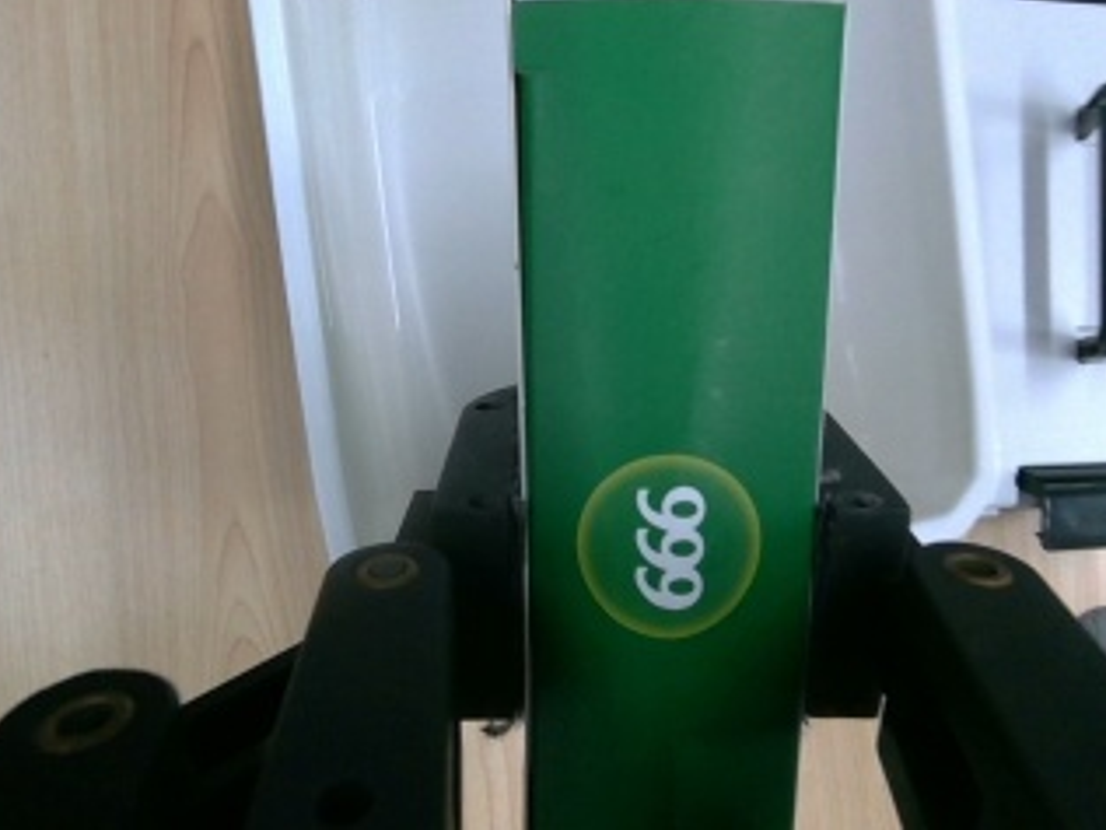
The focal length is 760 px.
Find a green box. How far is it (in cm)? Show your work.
Location: (677, 85)
Edges: (526, 413), (820, 413)
Apparent size = 820 - 526 = 294 px
True size ~ 2.7 cm
Depth = focal length * true size / apparent size = 760 * 2.7 / 294 = 7.0 cm
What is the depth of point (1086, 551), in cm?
35.6
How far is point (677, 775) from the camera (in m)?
0.077
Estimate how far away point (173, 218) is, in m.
0.290
